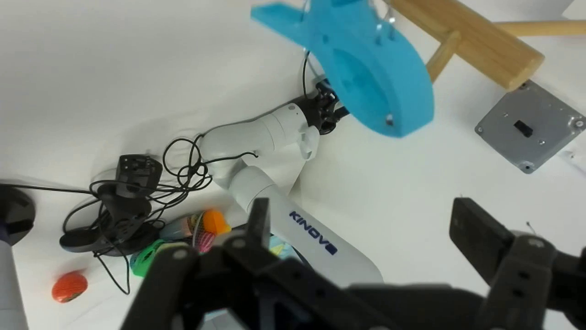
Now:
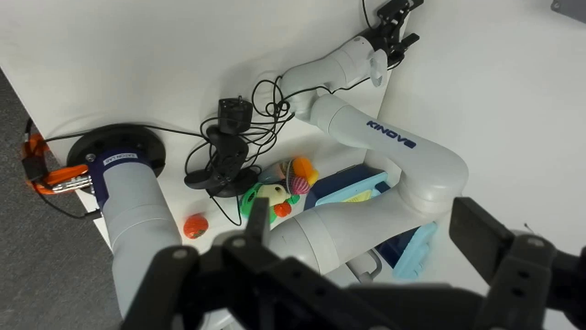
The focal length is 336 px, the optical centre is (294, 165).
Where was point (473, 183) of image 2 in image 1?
[382, 258]
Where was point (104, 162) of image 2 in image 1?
out of view
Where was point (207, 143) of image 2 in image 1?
[97, 200]
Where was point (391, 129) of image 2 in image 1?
[313, 225]
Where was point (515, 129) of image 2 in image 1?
[426, 220]
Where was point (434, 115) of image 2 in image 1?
[354, 186]
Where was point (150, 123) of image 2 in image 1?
[18, 182]
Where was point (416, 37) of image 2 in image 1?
[347, 112]
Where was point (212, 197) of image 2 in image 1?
[97, 256]
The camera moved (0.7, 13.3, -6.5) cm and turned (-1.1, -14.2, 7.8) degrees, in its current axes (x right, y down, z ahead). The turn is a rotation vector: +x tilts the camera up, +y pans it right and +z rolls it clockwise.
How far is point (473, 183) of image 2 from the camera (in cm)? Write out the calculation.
Match in image 1: (382, 258)
Lens distortion: small
With the camera's turn undone = (382, 258) rotated by (1.1, 14.2, -7.8) degrees = (492, 241)
Disparity in y = 241 - 183 = 58 px
Pixels from centre = 241 - 165 = 76 px
Depth = (focal length * move down - pixels from centre * move ahead) / disparity = (336 * 13.3 - 76 * (-6.5)) / 58 = (4468.8 - (-494)) / 58 = 4962.8 / 58 = 85.6 cm
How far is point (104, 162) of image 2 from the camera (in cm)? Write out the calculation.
Match in image 1: out of view, so can't triangulate
Depth: about 54.4 cm
